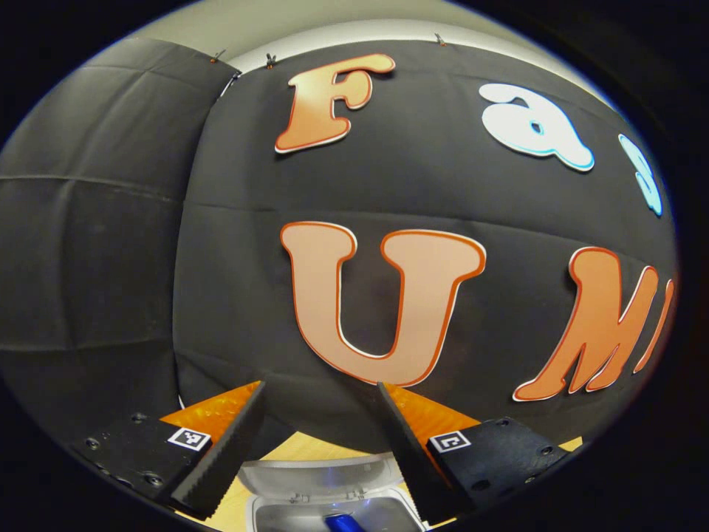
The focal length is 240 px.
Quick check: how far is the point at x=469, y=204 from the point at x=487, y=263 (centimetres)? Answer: Around 11 centimeters
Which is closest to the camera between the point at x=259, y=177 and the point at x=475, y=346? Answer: The point at x=475, y=346
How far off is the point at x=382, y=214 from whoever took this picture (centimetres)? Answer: Around 38 centimeters
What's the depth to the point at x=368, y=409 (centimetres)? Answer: Around 40 centimeters
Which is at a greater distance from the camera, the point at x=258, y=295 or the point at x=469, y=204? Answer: The point at x=258, y=295
